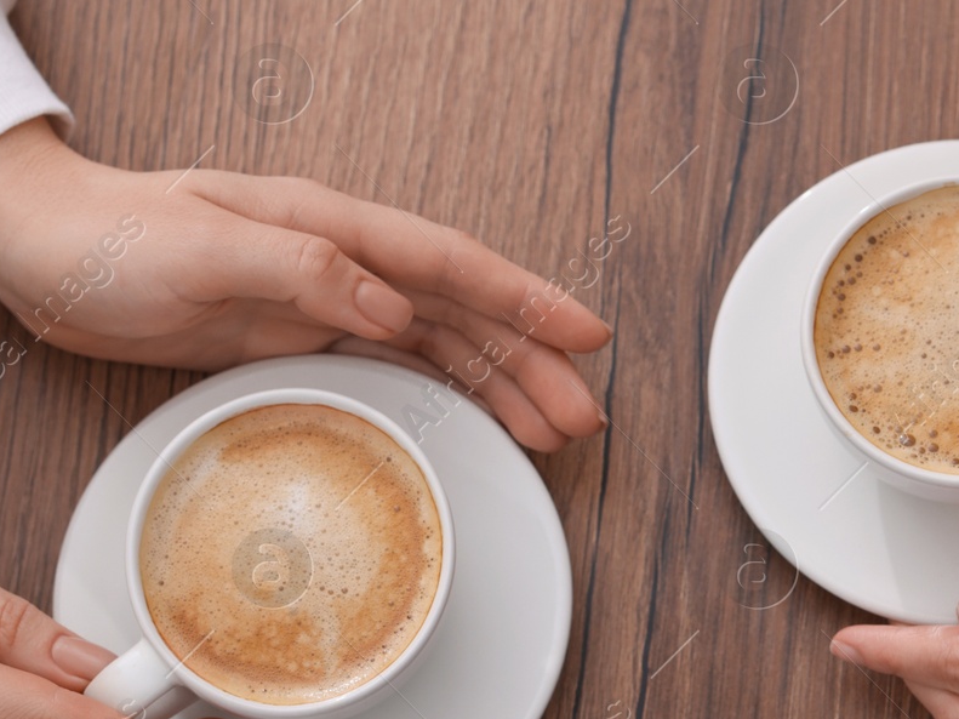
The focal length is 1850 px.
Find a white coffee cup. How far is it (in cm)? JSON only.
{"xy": [171, 675], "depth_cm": 50.0}
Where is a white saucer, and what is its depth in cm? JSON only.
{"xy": [912, 528], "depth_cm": 54.9}
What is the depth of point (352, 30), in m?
0.603
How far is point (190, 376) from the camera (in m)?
0.588
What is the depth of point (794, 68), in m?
0.595
